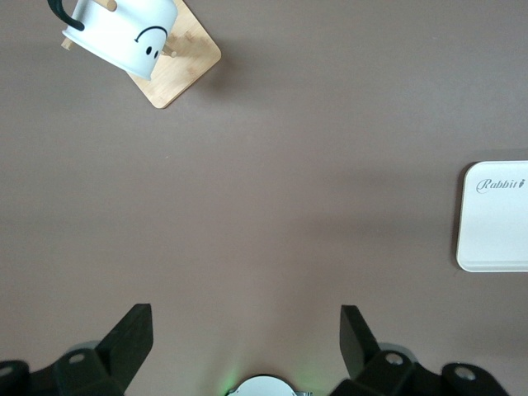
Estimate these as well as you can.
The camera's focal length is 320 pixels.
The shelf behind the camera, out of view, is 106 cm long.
Input: Relative to my fingertips, how far to the side is the cup near column 124, row 34, in cm? Tell me briefly.
Output: Just about 13.2 centimeters to the left.
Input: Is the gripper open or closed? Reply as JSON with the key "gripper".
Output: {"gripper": "open"}
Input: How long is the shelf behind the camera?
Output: 106 cm
Input: How far does the hand have to reach forward to get level with the cup near column 124, row 34, in cm? Tell me briefly.
Output: Roughly 17.2 centimeters ahead of the tips.
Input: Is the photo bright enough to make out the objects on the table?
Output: Yes, bright enough
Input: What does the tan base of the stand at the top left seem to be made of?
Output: Light wood
